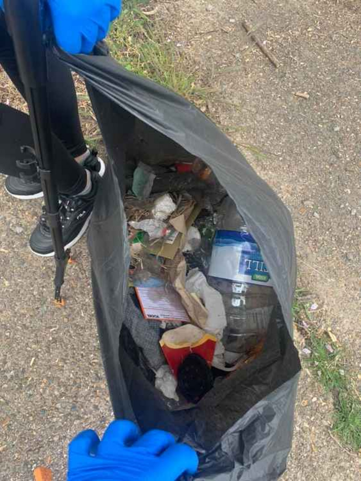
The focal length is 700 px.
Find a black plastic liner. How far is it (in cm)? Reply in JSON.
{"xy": [253, 389], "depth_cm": 115.5}
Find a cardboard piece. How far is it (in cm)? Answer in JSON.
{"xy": [179, 237], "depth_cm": 134.3}
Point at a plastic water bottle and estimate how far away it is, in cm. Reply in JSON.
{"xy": [240, 281], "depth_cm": 132.0}
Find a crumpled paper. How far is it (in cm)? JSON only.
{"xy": [185, 295], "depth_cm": 130.7}
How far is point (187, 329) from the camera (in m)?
1.295
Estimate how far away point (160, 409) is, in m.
1.107
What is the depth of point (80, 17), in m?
0.904
